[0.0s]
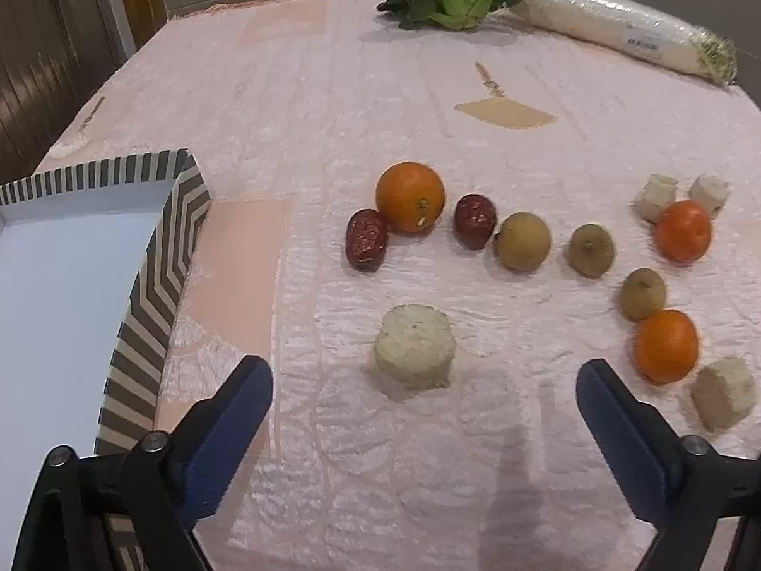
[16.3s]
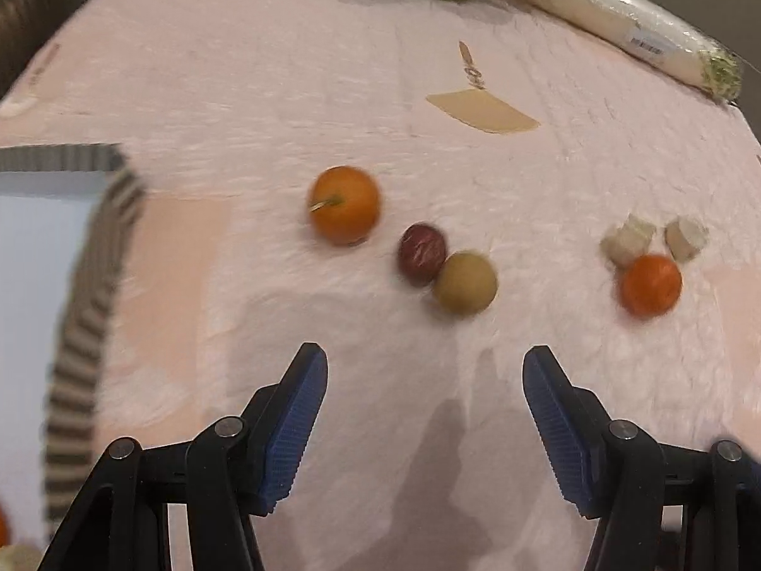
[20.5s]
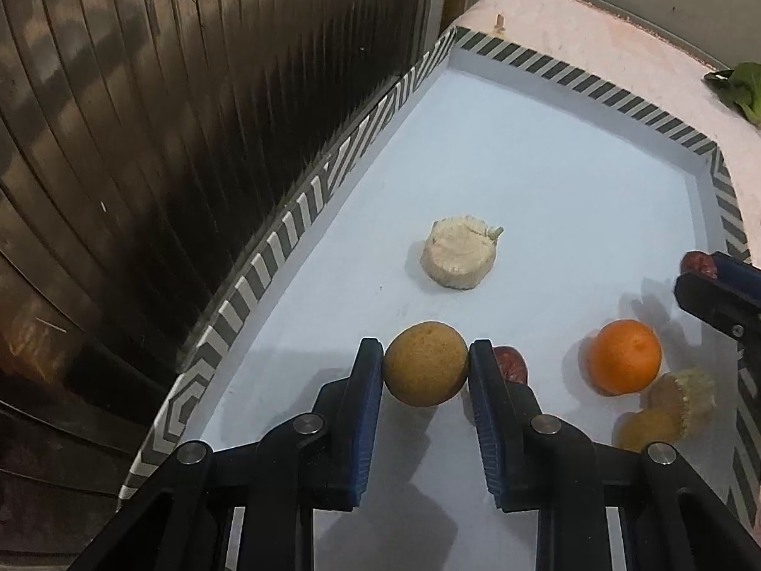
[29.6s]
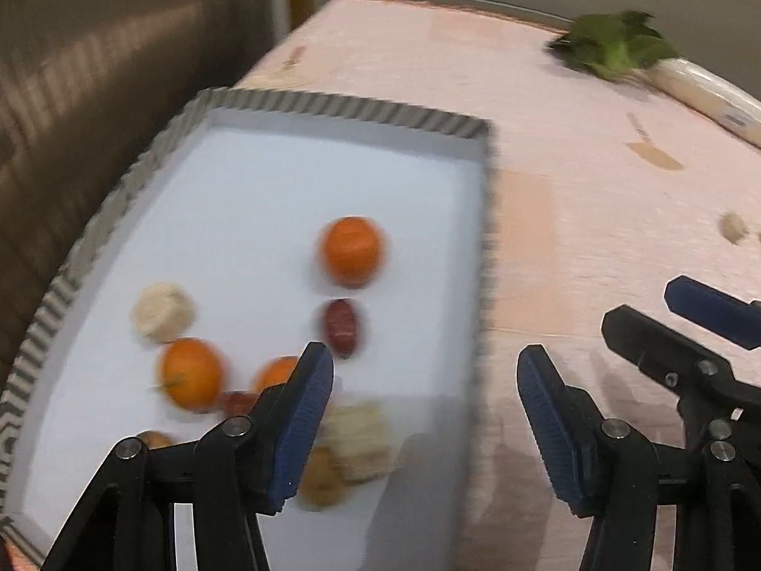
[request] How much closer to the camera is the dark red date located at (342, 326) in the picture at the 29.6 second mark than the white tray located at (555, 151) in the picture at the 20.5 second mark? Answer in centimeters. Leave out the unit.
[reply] 6.3
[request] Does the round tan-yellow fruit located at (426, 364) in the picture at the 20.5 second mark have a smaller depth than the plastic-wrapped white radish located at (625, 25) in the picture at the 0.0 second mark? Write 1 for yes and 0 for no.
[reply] 1
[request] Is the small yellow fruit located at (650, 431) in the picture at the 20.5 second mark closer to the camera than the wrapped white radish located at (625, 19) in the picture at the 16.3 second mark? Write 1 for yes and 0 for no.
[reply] 1
